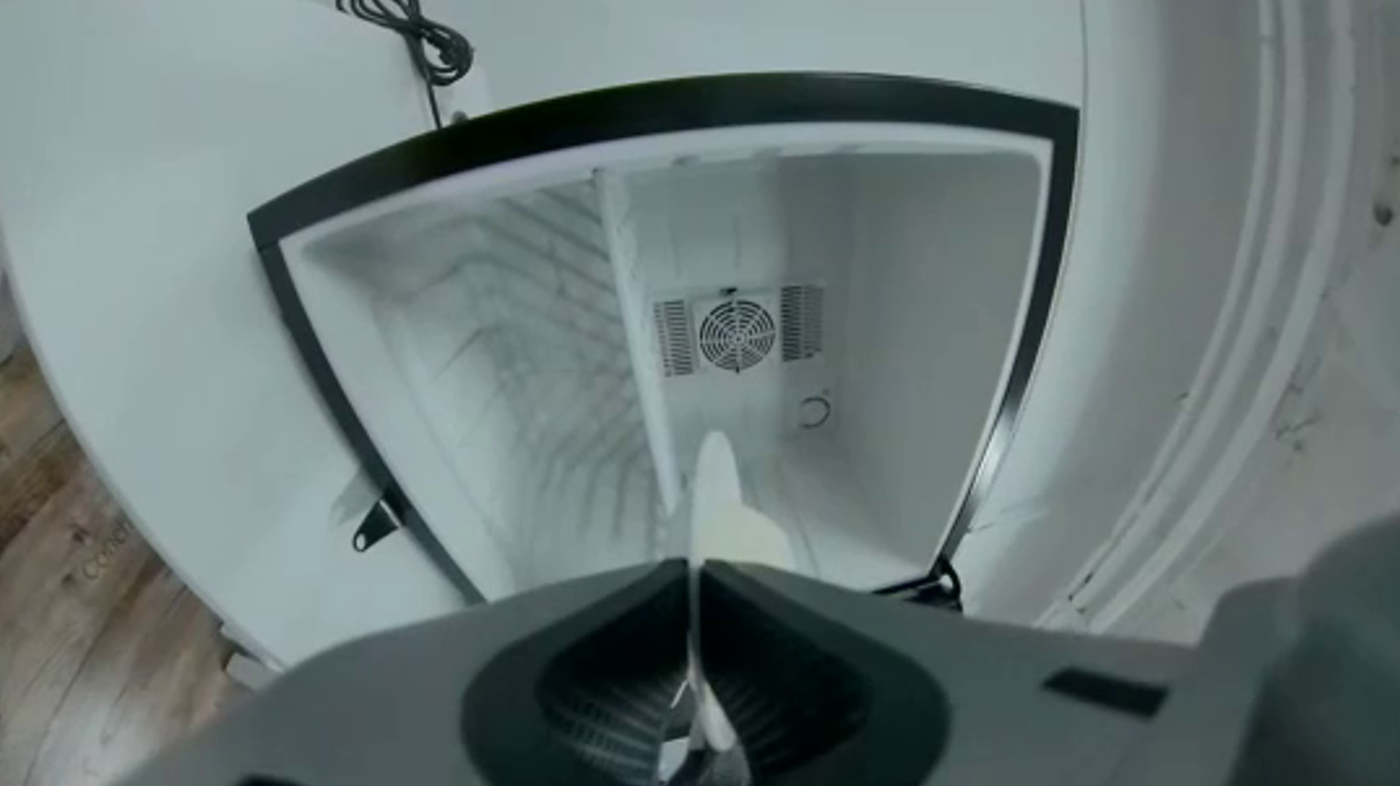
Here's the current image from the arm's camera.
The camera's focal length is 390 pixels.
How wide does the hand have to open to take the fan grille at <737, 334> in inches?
3.0 in
